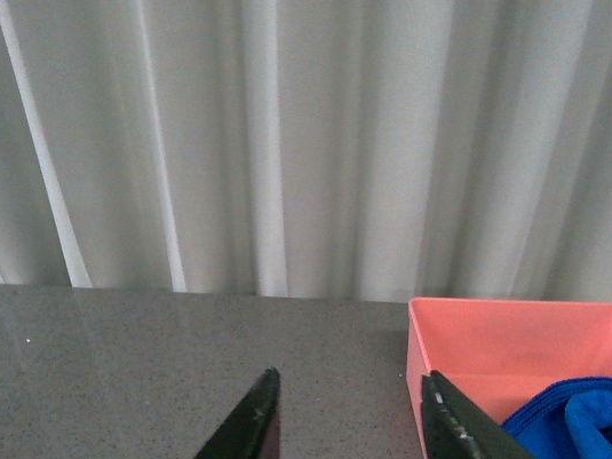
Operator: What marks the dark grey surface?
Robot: Small light specks
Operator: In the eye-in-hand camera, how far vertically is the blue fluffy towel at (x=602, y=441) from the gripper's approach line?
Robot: Down 23.4 centimeters
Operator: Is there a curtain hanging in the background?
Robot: Yes, there is
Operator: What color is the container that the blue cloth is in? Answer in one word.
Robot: Pink
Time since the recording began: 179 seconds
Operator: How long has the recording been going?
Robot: 179 seconds
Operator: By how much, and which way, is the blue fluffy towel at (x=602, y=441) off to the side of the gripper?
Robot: Right 23.9 centimeters
